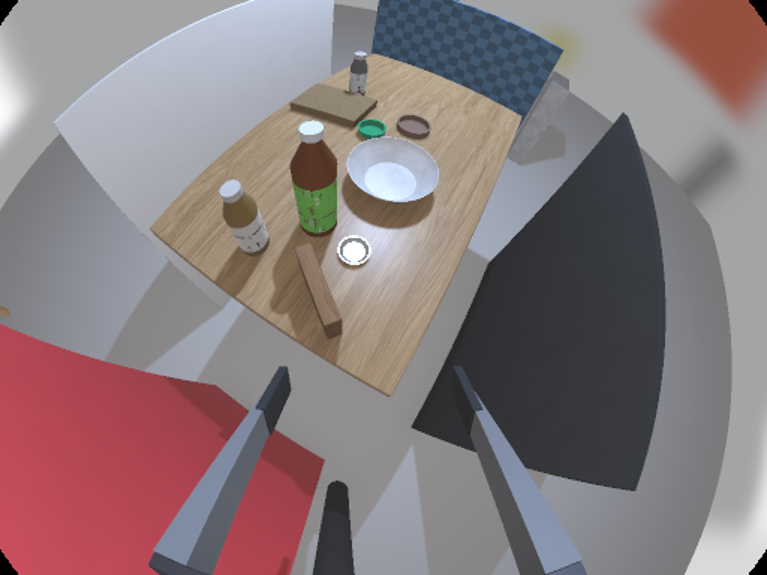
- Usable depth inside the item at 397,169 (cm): 4.1
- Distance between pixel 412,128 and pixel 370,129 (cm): 10.5
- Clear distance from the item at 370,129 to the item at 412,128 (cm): 3.4
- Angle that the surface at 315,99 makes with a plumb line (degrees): 89
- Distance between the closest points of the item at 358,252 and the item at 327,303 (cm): 4.3
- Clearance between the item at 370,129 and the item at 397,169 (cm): 4.7
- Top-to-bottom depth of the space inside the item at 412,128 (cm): 1.4
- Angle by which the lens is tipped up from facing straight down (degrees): 23
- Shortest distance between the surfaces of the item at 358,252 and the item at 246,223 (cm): 12.0
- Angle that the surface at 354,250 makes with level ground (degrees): 1
